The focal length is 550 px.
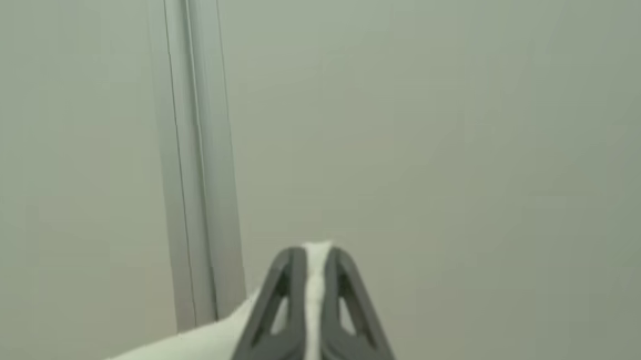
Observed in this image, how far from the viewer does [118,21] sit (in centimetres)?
62.1

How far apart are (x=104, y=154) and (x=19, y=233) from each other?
5.26 inches

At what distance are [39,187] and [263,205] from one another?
0.860ft

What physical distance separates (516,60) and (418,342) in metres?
0.292

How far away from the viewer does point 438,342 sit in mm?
515

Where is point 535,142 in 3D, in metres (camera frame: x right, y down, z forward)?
(0.208, -0.036, 0.528)

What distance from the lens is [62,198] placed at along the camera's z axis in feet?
1.981

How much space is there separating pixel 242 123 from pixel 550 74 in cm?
31.0

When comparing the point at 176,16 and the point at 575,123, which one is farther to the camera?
the point at 176,16

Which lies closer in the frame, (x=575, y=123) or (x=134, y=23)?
(x=575, y=123)

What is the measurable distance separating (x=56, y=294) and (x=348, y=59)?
0.407 m

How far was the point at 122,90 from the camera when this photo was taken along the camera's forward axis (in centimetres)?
61.0

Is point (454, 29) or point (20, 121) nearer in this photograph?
point (454, 29)

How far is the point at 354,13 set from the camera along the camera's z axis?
57.1cm

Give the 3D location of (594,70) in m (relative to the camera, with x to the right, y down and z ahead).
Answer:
(0.262, -0.105, 0.526)

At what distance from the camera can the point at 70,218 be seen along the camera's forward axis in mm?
599

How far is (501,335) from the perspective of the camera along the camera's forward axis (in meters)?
0.509

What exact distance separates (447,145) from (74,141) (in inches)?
15.98

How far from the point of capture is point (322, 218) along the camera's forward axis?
0.551m

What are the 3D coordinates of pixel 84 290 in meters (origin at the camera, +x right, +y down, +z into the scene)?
(-0.258, 0.121, 0.585)

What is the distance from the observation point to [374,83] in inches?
22.04
